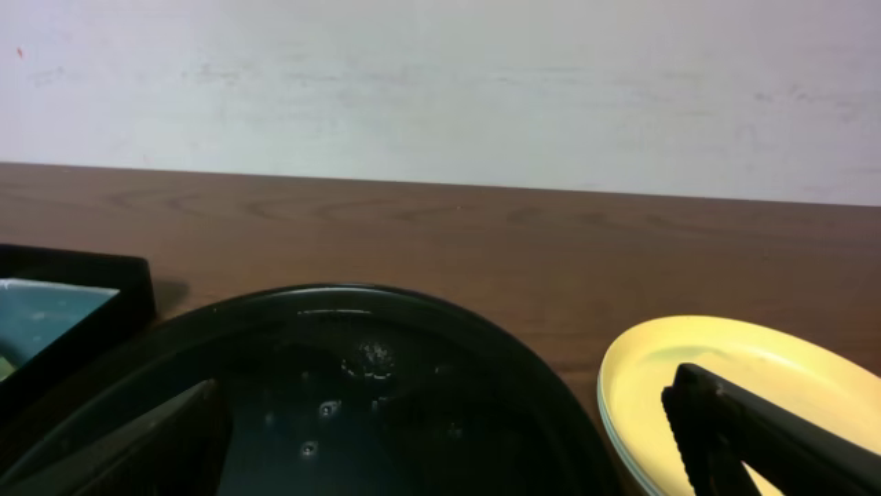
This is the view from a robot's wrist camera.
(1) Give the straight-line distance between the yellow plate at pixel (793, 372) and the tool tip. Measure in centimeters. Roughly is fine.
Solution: The gap is 33 cm.
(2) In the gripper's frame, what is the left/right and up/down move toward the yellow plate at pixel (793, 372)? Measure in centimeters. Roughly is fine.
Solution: Move 25 cm right and 14 cm down.
